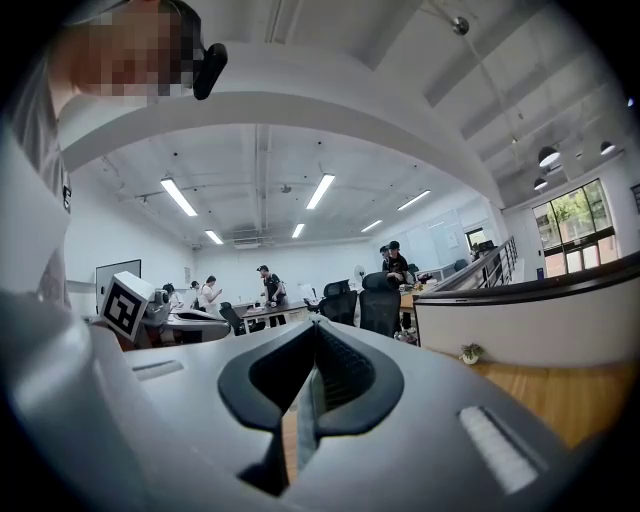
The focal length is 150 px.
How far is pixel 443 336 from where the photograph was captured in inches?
20.17

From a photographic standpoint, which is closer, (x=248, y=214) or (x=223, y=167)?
(x=223, y=167)

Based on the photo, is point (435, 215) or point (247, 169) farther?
point (435, 215)

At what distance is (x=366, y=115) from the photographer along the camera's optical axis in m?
0.784

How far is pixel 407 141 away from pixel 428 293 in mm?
1235

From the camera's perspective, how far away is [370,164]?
3381 millimetres

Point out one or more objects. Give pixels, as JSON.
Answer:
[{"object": "pouch", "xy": [305, 424]}]

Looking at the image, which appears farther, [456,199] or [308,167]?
[456,199]

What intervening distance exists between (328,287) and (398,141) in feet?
4.966

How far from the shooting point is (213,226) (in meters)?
4.387

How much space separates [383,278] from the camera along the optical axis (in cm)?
124.7

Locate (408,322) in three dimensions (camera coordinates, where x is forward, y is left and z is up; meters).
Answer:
(2.295, -1.573, -1.284)

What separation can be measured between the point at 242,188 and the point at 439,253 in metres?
6.174

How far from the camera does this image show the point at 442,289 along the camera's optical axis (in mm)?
732

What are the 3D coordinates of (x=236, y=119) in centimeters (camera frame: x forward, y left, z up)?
(65.2, 49.2, 77.3)

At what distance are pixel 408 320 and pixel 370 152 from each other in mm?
3568

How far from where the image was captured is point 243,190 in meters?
3.225

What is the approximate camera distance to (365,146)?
9.173 feet
